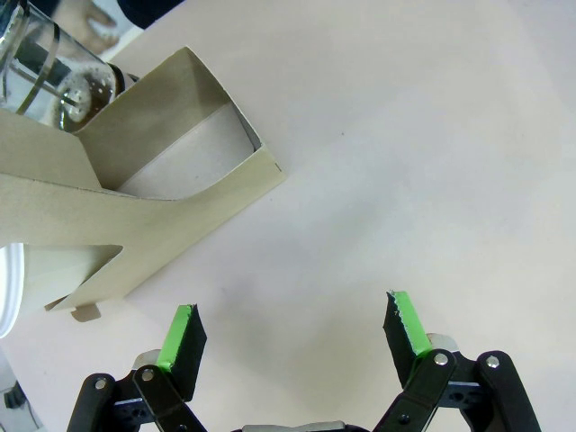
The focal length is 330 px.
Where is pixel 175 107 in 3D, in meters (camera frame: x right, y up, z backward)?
(-0.080, 0.081, -0.216)

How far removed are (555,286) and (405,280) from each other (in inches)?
5.77

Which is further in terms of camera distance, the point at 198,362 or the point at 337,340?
the point at 337,340

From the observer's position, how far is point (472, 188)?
0.751ft

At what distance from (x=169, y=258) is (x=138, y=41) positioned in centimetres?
22.9

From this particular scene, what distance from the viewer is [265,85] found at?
0.848 feet

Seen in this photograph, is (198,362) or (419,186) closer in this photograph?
(198,362)

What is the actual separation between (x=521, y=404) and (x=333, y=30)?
0.293 m

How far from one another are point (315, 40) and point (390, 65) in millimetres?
69

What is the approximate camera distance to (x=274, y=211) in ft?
0.817

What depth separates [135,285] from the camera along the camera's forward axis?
0.254 meters

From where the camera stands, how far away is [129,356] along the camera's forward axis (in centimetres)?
25.7

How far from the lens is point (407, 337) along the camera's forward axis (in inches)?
4.06

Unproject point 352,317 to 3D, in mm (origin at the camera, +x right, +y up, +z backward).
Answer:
(48, -72, -235)

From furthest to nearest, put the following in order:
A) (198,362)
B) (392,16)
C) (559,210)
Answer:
(392,16), (559,210), (198,362)

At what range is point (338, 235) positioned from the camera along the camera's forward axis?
24.1 cm

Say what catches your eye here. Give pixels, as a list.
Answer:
- glass French press (54,73)

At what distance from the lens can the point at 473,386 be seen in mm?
80
